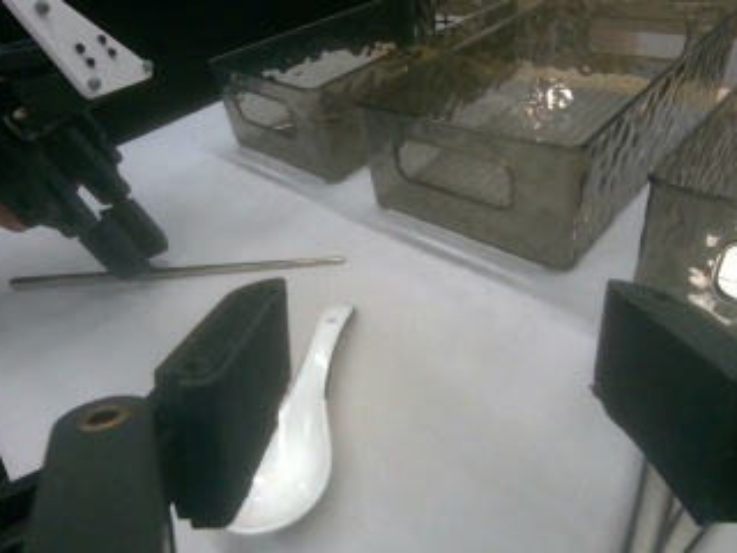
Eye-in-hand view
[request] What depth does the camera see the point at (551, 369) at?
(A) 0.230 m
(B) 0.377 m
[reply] (A)
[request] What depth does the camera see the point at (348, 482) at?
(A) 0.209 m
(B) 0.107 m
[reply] (A)
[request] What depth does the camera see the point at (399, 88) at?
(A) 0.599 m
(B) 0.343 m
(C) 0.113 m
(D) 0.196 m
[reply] (B)
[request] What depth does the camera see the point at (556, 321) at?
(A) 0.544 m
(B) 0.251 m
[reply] (B)
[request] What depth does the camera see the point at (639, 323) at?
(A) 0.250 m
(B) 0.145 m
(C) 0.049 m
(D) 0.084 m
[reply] (D)
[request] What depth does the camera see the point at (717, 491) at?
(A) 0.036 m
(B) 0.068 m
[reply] (B)
